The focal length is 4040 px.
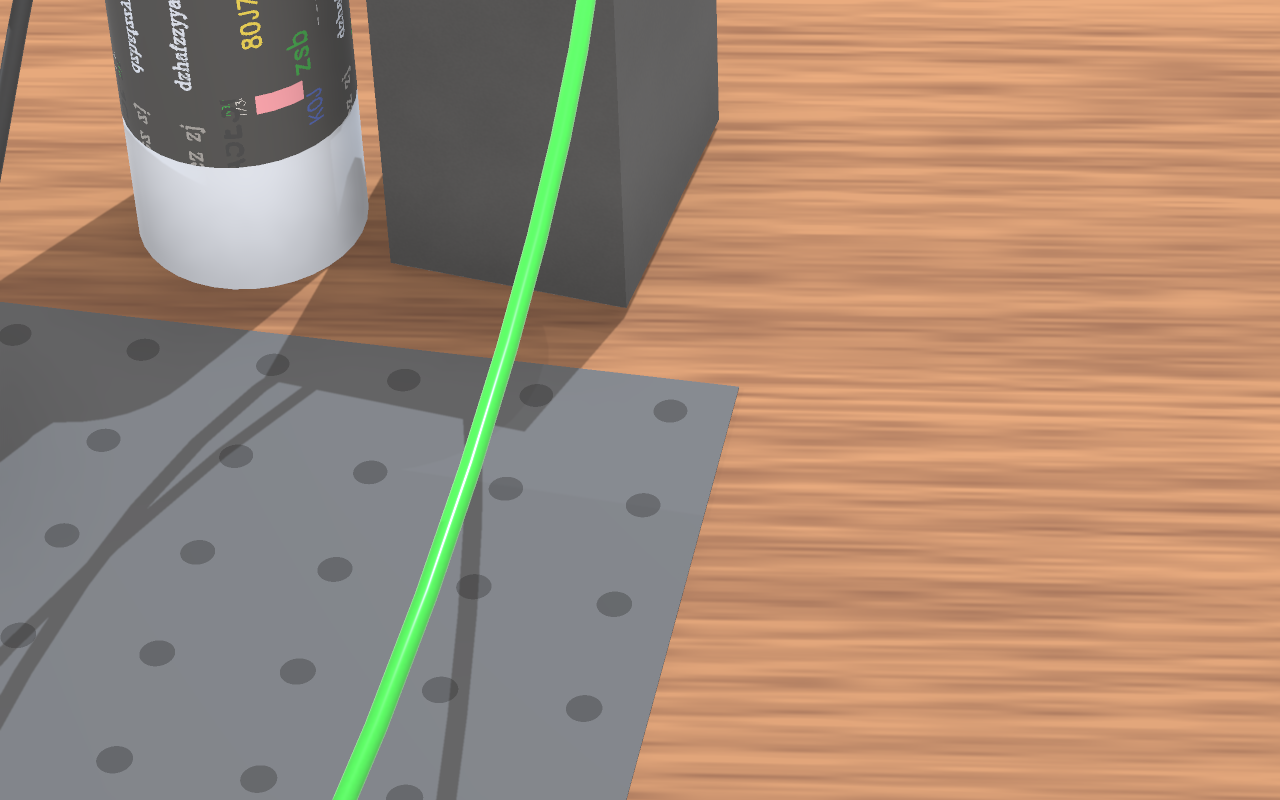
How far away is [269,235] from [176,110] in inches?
1.74

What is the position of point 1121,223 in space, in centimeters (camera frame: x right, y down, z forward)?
(12.4, -4.5, 104.1)

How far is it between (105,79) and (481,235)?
0.14 m

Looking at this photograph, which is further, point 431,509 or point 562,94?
point 431,509

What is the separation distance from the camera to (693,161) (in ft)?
3.46

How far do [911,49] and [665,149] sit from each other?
0.10 m

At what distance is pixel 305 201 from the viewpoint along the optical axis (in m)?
1.02

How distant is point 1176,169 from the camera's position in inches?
41.60

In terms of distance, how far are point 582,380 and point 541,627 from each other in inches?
3.37

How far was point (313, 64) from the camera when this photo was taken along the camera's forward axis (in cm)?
99.6

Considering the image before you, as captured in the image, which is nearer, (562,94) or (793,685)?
(562,94)

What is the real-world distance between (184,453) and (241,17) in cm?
10.7

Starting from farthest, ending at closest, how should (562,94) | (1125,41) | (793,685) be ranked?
1. (1125,41)
2. (793,685)
3. (562,94)

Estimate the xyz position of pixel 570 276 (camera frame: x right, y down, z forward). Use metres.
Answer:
(-0.018, -0.031, 1.018)

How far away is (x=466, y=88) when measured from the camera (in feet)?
3.24

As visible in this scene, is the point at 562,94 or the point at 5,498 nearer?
the point at 562,94

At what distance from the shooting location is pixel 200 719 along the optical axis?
921mm

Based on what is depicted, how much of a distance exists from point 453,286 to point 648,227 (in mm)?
52

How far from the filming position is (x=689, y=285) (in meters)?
1.03

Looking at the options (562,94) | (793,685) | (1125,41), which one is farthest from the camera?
(1125,41)

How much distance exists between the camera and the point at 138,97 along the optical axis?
1.00 meters

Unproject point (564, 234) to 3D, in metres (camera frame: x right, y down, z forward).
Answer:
(-0.019, -0.041, 1.009)

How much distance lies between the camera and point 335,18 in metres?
1.00
